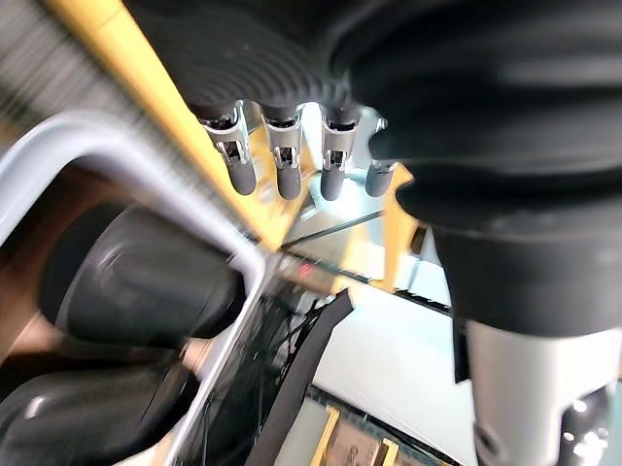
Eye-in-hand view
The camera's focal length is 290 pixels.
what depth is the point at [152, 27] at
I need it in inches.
roughly 2.5 in
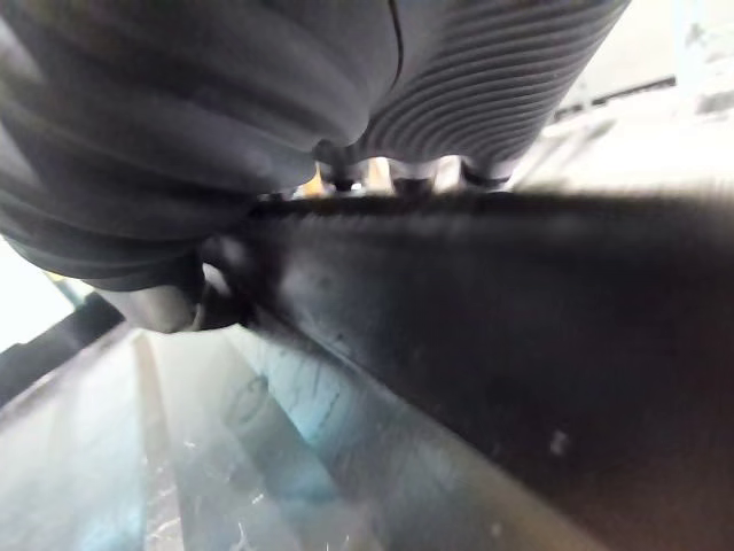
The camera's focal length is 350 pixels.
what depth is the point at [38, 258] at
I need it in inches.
roughly 2.4 in
